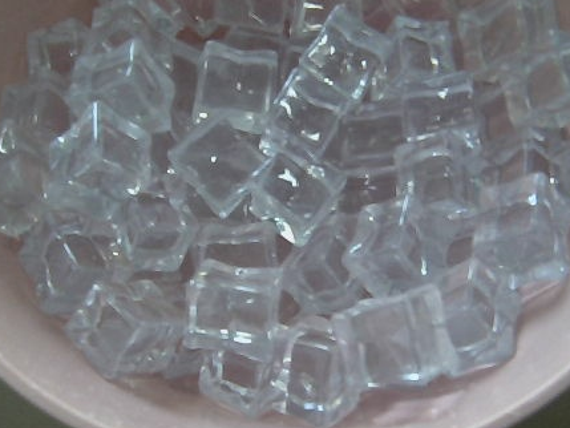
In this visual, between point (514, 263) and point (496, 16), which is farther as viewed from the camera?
point (496, 16)

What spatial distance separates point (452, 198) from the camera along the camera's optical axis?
0.181m

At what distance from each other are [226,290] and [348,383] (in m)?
0.042

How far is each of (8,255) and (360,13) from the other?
0.443ft

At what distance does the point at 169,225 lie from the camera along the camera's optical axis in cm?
18.3

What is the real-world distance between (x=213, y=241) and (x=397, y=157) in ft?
0.203

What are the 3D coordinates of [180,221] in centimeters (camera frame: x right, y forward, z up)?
(-3.1, 18.4, -0.2)

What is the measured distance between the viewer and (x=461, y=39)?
20.2cm

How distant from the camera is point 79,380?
5.70 inches

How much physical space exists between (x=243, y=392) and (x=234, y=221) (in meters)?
0.051

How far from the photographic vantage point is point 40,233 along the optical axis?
173mm

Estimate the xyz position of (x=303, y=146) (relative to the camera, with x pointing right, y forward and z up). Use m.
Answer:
(0.006, 0.189, 0.020)

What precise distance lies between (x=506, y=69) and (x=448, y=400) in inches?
4.00

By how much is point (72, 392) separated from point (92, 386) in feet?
0.050

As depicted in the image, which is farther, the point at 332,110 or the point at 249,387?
the point at 332,110

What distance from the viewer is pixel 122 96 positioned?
18.0 cm

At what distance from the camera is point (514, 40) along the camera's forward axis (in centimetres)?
18.9

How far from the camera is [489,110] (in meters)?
0.194

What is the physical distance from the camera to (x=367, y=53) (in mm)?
197

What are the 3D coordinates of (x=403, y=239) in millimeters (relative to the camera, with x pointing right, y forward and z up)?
(34, 178, -7)

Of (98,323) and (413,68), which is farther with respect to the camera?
(413,68)
